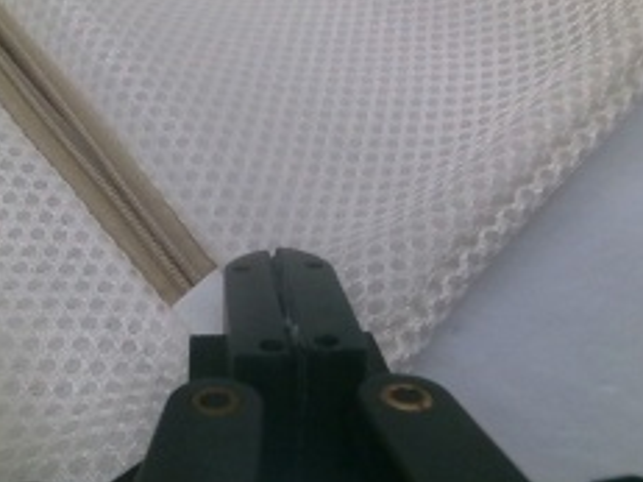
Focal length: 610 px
Can you tell how far pixel <491, 137> is from the camera?
About 13.3 cm.
Can you tell how far pixel <449, 101> is from the camera?
About 14.6 cm.
Can you tell how far pixel <160, 296> is from the camera?
About 9.4 cm.
Can you tell how far pixel <524, 416> is from the camera?
About 11.5 cm.
Can you tell how far pixel <251, 371> is from the camera?
About 7.4 cm.
Can you tell how far pixel <293, 65> is from the camera?
About 15.5 cm.
In this photo, does pixel <329, 129> lie less than 6 cm from the point the shot was taken from? Return a boolean.
False
